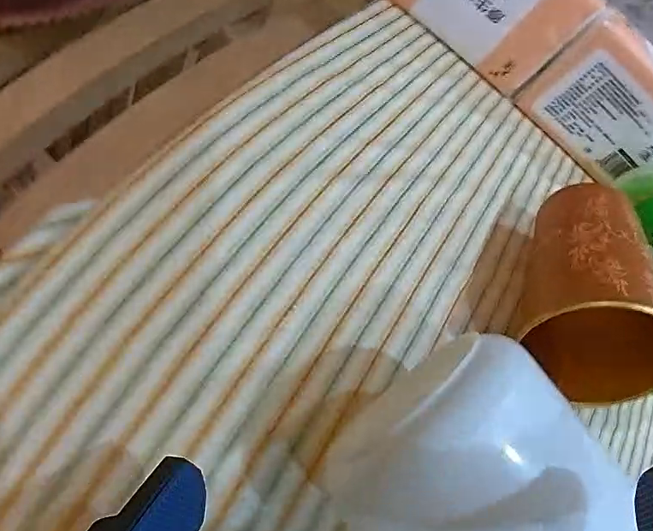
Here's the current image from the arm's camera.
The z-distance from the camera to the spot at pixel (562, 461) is 0.117 m.
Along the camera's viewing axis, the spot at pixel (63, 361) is 0.146 m out.
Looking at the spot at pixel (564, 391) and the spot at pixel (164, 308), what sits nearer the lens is the spot at pixel (164, 308).
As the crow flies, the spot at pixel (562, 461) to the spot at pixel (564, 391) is 0.111 m.
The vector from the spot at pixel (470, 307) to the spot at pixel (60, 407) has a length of 0.166 m.
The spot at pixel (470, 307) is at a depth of 0.221 m.
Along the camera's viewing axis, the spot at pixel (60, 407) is 0.140 m out.
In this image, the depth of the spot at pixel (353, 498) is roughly 0.126 m.
